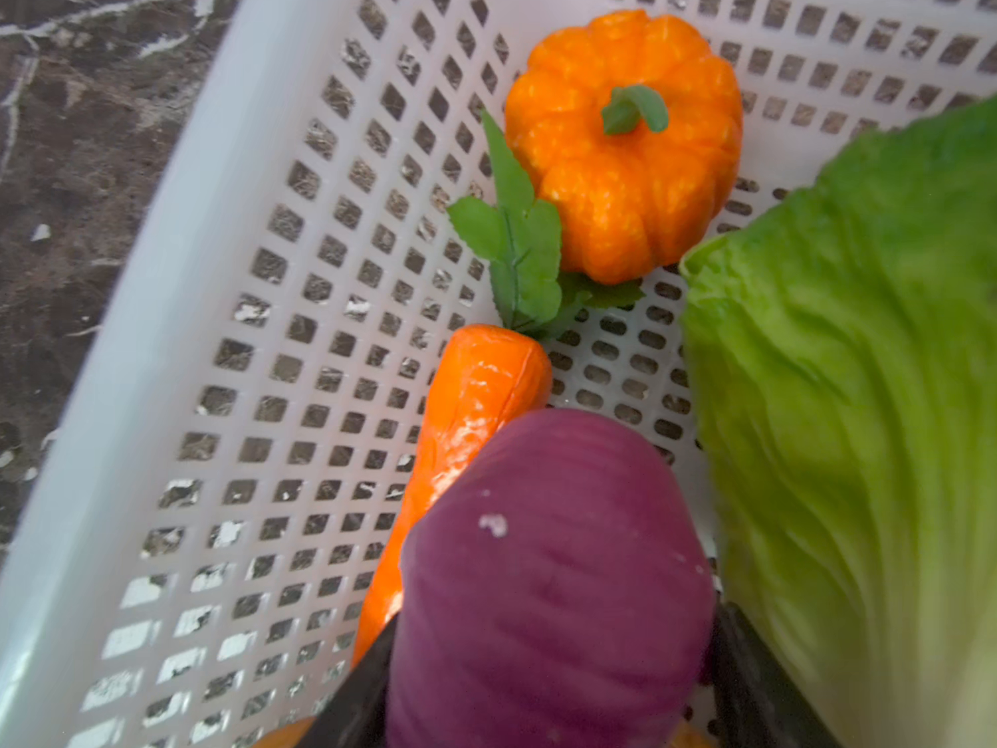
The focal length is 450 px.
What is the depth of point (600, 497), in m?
0.071
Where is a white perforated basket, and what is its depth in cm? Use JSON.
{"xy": [169, 625], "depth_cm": 10.4}
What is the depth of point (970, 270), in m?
0.064
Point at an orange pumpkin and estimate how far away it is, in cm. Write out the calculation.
Position in the image: (639, 188)
Endpoints: (533, 181), (740, 95)
Apparent size = sqrt((740 - 533)^2 + (181 - 95)^2) = 224 px
Actual size: about 6.5 cm
Distance = focal length * actual size / apparent size = 450 * 6.5 / 224 = 13.1 cm
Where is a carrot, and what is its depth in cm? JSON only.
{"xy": [492, 382], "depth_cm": 14.2}
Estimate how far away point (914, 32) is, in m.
0.126
